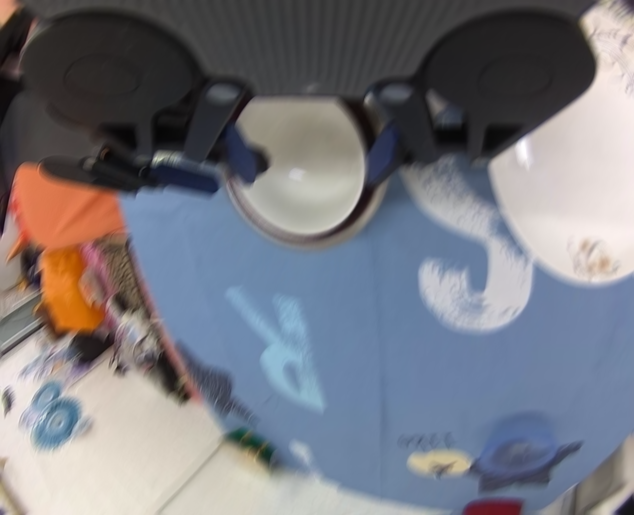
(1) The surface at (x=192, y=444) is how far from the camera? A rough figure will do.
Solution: 71 centimeters
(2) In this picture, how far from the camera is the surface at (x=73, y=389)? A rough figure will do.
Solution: 93 centimeters
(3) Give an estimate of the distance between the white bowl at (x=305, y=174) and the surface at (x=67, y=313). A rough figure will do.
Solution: 133 centimeters
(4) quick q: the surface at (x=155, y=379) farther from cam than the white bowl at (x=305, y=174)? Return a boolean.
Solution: True
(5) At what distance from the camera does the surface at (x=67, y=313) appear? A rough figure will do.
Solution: 96 centimeters
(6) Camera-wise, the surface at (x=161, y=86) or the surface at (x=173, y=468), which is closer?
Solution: The surface at (x=161, y=86)
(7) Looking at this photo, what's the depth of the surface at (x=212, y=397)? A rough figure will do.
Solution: 60 centimeters
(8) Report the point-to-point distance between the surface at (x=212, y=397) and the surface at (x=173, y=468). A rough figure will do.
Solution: 35 centimeters
